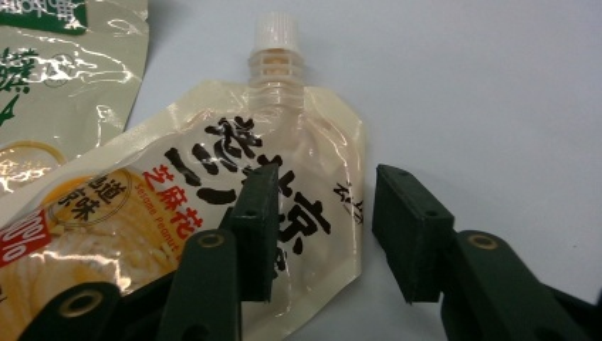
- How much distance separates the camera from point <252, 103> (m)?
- Close to 0.108 m.
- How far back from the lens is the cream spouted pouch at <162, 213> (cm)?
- It's roughly 9.7 cm from the lens.
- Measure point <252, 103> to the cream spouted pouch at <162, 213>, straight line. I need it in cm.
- About 4.7 cm, straight-line.
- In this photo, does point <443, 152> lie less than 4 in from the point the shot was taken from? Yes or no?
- No.
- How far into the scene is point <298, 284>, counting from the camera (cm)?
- Its depth is about 9.9 cm.
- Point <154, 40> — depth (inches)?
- It's roughly 5.9 in from the lens.
